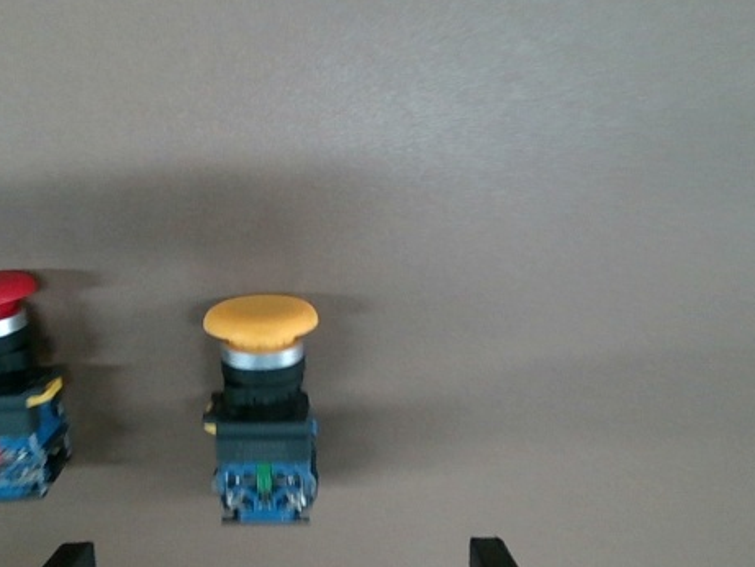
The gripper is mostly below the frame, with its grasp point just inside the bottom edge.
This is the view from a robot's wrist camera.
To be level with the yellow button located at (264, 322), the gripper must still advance 59 mm.
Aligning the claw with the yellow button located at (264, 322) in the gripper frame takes 9 mm left and 53 mm up.
